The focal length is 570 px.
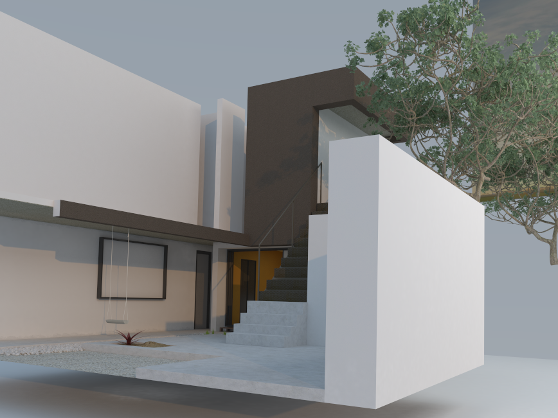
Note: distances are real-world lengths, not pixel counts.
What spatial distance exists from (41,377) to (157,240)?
4235 mm

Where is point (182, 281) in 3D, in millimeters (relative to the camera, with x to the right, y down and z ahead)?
(-2378, 1796, 13967)

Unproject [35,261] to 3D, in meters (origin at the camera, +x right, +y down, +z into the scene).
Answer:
(-4.53, 0.98, 10.57)

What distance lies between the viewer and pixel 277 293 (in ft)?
33.5

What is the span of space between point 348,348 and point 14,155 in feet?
26.3

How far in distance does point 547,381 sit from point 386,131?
723cm

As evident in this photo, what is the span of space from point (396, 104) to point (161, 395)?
6.50 m

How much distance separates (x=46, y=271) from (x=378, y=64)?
278 inches

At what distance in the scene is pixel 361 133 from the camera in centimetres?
1498

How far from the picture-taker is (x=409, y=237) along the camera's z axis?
18.3ft

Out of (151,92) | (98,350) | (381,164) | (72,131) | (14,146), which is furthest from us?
(151,92)

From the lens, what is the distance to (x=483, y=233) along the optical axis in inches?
330

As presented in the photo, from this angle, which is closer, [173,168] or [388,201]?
[388,201]

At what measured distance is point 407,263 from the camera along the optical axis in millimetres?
5493

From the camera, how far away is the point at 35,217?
1023 centimetres

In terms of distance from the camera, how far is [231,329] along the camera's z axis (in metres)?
13.8

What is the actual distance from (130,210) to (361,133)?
6.23m

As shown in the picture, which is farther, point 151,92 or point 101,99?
point 151,92

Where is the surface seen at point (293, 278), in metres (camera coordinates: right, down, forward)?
(0.27, 1.31, 10.65)

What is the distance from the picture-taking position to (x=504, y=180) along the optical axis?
53.4 feet

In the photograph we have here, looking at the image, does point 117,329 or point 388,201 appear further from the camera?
point 117,329

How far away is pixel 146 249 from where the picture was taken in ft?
42.6

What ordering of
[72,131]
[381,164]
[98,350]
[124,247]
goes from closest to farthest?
[381,164] → [98,350] → [72,131] → [124,247]
